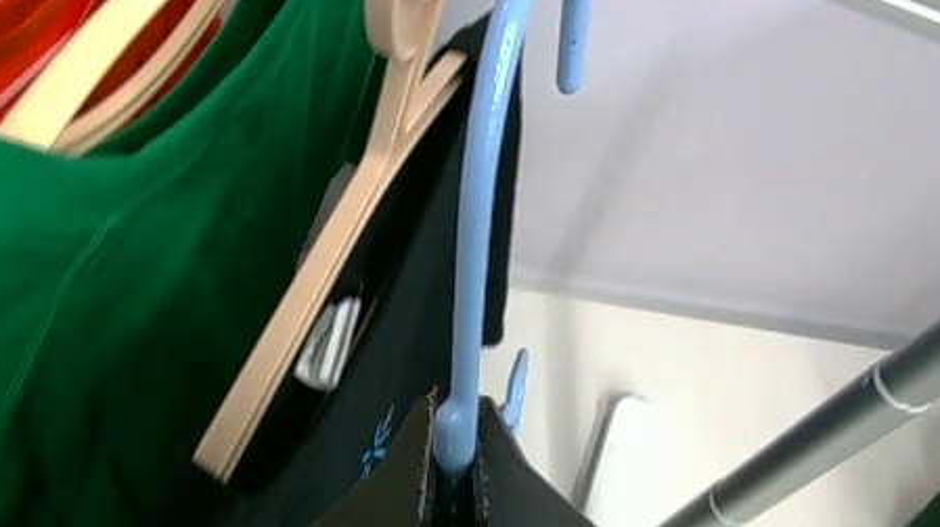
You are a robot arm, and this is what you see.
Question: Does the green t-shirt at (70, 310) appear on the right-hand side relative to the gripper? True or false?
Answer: false

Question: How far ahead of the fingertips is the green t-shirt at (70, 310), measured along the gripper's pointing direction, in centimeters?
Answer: 5.4 cm or so.

